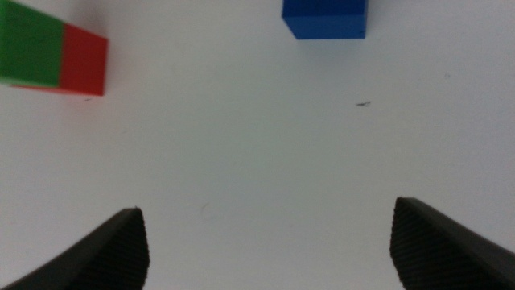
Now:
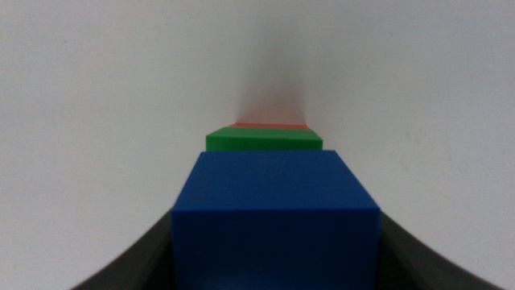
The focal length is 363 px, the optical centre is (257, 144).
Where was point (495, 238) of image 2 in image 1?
[259, 130]
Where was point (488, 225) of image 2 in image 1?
[253, 118]
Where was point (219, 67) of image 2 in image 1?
out of view
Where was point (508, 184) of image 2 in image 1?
[270, 82]
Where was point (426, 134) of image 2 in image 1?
[203, 38]
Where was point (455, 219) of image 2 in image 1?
[226, 111]
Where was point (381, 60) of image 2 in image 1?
out of view
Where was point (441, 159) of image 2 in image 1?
[215, 59]
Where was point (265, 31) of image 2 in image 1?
out of view
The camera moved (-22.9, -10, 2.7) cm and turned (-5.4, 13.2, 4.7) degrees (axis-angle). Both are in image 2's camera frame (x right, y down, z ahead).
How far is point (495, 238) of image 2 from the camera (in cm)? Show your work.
Same point in image 1: (259, 130)
Lens distortion: small
Corrected for the turn = (259, 130) rotated by (5.4, -13.2, -4.7) degrees = (171, 98)
Parallax in x = 171 − 495 = -324 px
Pixels from centre = 171 − 257 = -86 px
Depth = (focal length × move right − pixels from centre × move ahead) / parallax = (363 × (-22.9) − (-86) × 2.7) / (-324) = (-8312.7 − (-232.2)) / (-324) = -8080.5 / (-324) = 24.9 cm
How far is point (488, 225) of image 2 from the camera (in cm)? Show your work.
Same point in image 1: (253, 118)
Lens distortion: small
Corrected for the turn = (253, 118) rotated by (5.4, -13.2, -4.7) degrees = (163, 86)
Parallax in x = 163 − 488 = -325 px
Pixels from centre = 163 − 257 = -94 px
Depth = (focal length × move right − pixels from centre × move ahead) / parallax = (363 × (-22.9) − (-94) × 2.7) / (-325) = (-8312.7 − (-253.8)) / (-325) = -8058.9 / (-325) = 24.8 cm
